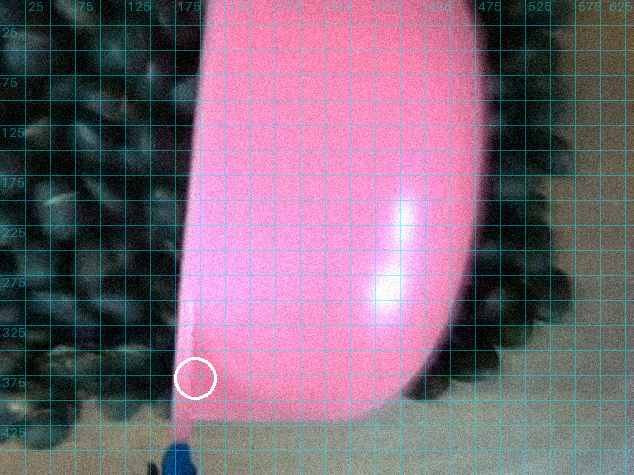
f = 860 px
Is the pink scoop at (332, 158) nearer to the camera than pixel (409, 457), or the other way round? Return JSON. {"value": "pink scoop at (332, 158)"}
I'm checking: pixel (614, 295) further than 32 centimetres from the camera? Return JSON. {"value": false}
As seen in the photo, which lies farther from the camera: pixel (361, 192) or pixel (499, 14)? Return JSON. {"value": "pixel (499, 14)"}
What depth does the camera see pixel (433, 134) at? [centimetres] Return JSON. {"value_cm": 10.2}
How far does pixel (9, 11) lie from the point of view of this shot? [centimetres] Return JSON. {"value_cm": 12.4}
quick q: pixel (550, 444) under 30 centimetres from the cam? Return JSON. {"value": true}
